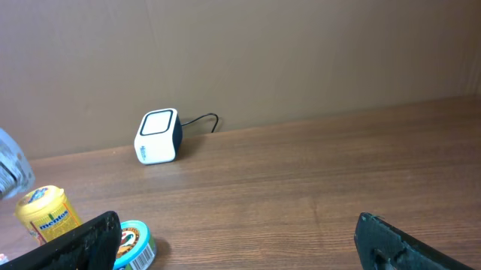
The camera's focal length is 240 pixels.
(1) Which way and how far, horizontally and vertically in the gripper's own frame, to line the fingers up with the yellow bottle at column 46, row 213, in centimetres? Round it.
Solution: The gripper should go 25 cm left and 16 cm down.
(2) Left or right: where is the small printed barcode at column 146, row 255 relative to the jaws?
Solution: Going by the photo, left.
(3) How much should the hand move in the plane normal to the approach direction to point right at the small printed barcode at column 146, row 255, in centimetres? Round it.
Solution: Go 11 cm left and 19 cm down.
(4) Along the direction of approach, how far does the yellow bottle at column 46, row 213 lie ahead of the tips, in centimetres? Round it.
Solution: About 17 cm along the axis.
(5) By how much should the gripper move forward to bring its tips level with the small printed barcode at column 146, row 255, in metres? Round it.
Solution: 0.14 m along the approach axis.
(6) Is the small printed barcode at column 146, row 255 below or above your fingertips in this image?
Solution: In the image, the small printed barcode at column 146, row 255 is below the fingertips.
